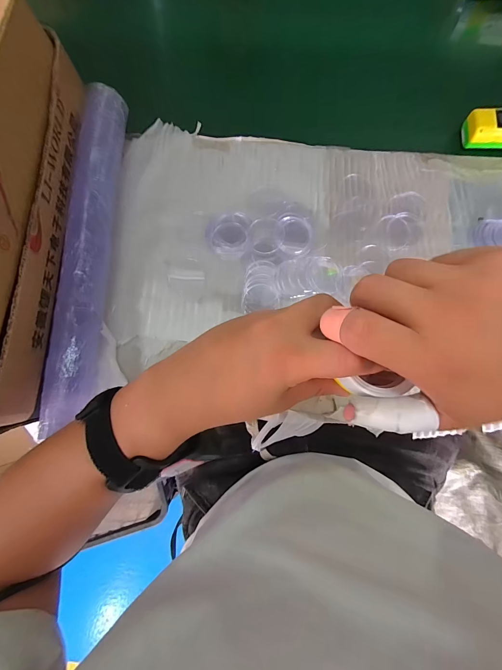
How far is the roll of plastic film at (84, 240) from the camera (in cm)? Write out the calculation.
Opposite edges: (104, 84), (61, 427)
Physical span ≈ 38.5 cm
Span in pixels = √((104 − 61)² + (427 − 84)²) = 346 px
Focal length ≈ 290 px
Depth = focal length × physical span ÷ span in pixels = 290 × 38.5 ÷ 346 = 32.3 cm
